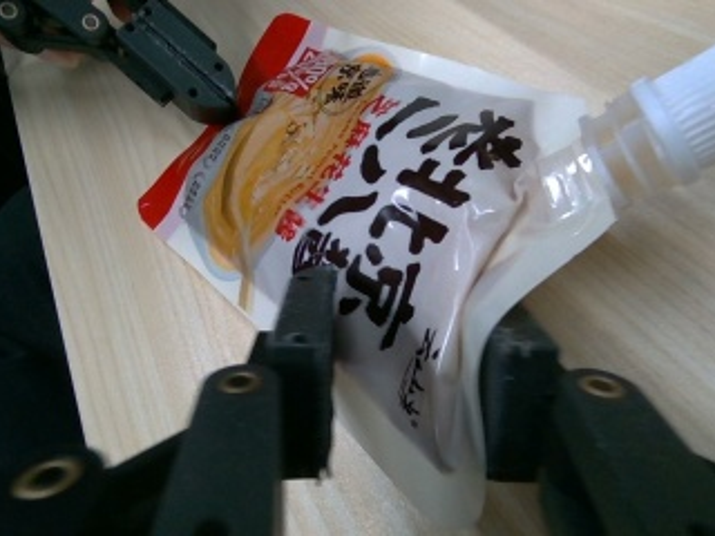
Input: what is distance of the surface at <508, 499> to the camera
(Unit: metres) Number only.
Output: 0.08
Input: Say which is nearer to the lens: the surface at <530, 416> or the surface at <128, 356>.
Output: surface at <530, 416>
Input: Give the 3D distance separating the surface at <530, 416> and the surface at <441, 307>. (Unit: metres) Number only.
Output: 0.02
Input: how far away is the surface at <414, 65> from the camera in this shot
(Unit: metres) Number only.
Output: 0.14
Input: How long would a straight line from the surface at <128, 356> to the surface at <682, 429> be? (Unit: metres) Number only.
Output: 0.15
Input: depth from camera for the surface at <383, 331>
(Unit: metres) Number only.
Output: 0.09
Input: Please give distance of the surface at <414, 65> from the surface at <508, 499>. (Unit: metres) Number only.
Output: 0.12
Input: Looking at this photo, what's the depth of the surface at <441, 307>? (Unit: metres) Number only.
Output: 0.08
